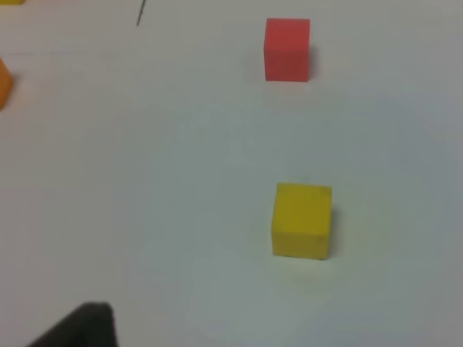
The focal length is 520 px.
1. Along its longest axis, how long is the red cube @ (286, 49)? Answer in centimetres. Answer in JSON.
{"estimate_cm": 5.6}
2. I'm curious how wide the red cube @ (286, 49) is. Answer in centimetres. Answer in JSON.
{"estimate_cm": 4.0}
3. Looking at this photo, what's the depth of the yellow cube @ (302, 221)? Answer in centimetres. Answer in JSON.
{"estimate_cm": 36.1}
